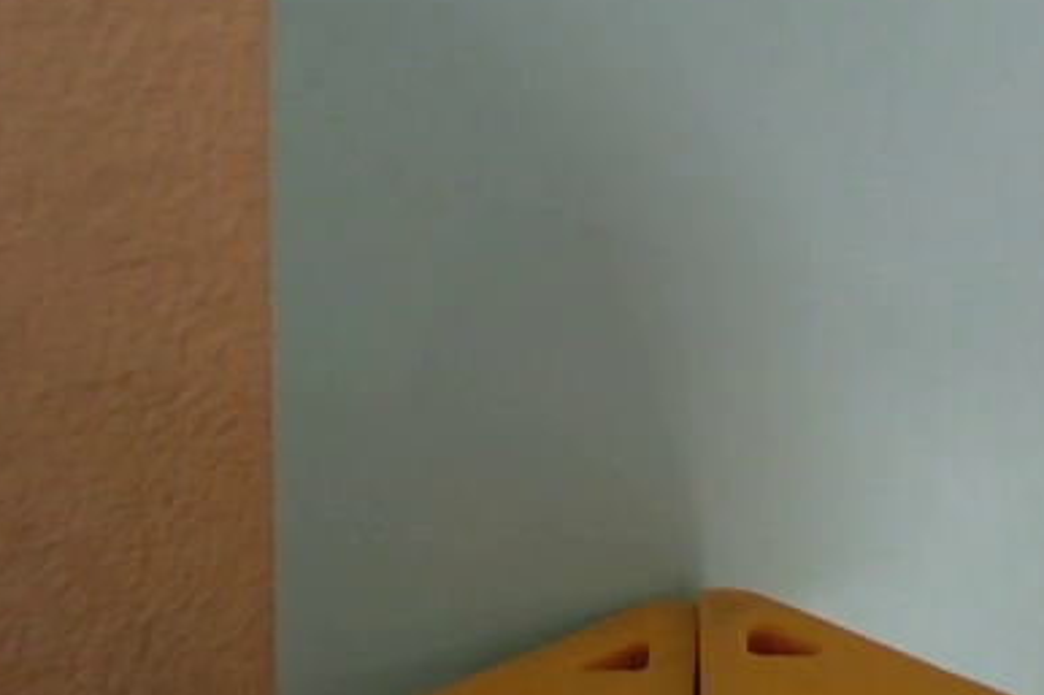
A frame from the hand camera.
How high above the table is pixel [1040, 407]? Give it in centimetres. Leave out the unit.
0.0
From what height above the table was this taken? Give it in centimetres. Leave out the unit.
6.4
